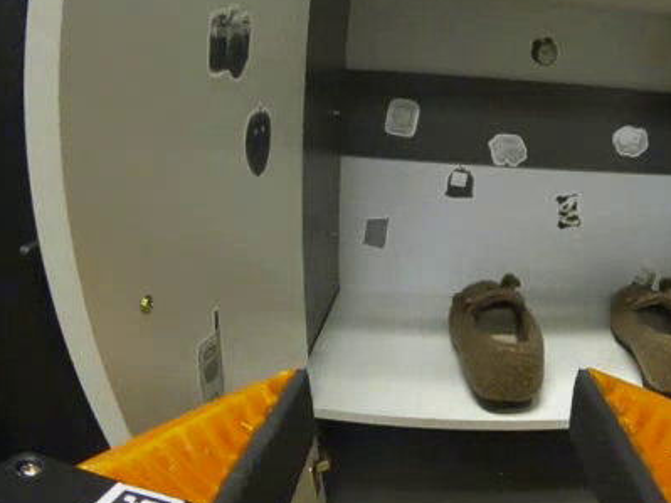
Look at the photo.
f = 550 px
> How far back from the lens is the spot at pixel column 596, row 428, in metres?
Around 0.119 m
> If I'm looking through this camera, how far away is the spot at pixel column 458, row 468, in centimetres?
Around 59.8 cm
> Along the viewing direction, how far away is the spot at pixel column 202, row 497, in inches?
Around 3.8 in
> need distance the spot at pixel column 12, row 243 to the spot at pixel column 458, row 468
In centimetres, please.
Around 66.4 cm
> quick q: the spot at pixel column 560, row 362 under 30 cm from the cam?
No
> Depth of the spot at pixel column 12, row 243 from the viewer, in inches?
Around 26.4 in
